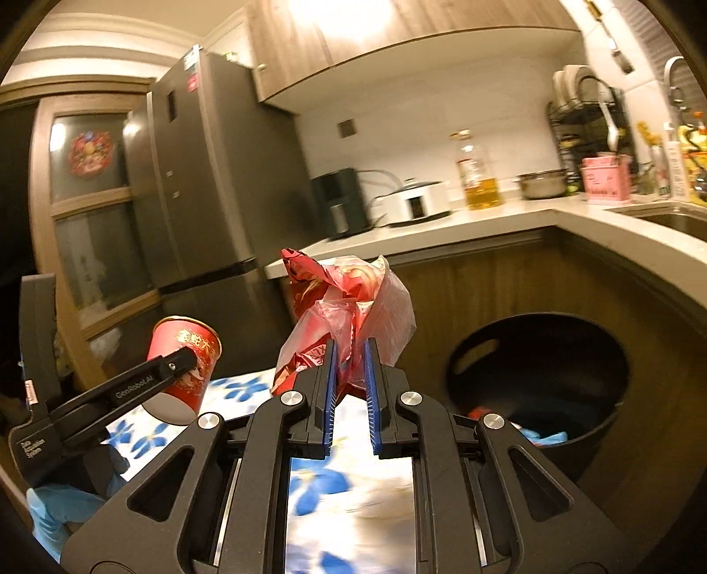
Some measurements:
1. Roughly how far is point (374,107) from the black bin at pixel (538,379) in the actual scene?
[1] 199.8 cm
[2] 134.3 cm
2
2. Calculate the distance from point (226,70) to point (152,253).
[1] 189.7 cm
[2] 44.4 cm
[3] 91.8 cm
3
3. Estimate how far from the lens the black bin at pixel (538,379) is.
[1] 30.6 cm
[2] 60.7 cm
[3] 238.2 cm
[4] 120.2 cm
1
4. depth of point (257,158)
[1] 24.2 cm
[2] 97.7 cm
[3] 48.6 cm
2
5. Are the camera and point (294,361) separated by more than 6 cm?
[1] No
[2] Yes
2
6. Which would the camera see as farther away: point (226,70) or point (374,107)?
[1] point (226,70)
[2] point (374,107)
2
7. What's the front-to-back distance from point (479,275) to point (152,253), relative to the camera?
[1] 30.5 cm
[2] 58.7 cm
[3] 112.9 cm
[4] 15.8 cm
1
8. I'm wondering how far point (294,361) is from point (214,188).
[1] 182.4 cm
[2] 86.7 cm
2
